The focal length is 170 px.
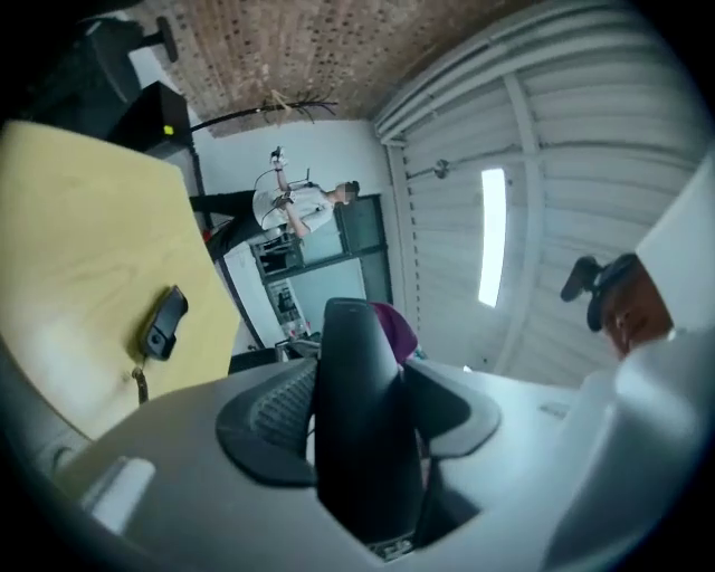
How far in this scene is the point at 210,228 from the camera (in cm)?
159.3

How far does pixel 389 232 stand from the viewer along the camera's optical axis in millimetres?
2817

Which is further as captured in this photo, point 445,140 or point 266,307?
point 266,307

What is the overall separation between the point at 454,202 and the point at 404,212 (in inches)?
33.75

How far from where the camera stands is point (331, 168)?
2041 mm

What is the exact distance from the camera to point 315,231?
2.53 metres

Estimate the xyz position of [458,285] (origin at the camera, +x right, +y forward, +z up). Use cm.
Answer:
(132.3, 210.3, -6.3)

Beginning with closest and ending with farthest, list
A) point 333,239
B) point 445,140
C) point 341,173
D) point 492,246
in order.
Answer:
point 492,246
point 445,140
point 341,173
point 333,239

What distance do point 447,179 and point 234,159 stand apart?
263.0 centimetres

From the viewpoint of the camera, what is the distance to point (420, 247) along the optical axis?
2601mm

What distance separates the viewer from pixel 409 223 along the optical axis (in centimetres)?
260.0

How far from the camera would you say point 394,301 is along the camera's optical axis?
332.5 centimetres

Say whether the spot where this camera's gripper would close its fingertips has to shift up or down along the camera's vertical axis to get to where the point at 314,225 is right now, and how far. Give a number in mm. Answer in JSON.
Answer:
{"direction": "up", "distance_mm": 490}

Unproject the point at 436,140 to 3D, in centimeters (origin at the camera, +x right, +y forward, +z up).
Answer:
(92.5, 161.7, 172.5)

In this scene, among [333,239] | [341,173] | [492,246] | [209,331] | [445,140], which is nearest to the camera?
[209,331]

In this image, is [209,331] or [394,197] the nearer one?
[209,331]

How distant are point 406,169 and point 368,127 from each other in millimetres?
849

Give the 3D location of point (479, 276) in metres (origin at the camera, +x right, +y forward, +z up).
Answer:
(1.407, 1.762, 0.050)

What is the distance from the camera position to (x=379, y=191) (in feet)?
7.91

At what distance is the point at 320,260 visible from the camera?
2705 millimetres

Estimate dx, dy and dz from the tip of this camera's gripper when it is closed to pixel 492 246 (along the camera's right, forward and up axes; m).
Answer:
(1.100, 1.095, 0.344)

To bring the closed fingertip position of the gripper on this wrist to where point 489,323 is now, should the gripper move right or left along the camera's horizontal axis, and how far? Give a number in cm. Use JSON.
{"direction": "right", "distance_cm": 157.4}

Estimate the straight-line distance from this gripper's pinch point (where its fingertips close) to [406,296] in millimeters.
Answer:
3022

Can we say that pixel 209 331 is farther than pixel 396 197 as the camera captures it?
No

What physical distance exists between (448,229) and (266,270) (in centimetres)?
269.1

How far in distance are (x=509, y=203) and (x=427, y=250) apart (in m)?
1.37

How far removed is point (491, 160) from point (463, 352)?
8.299 feet
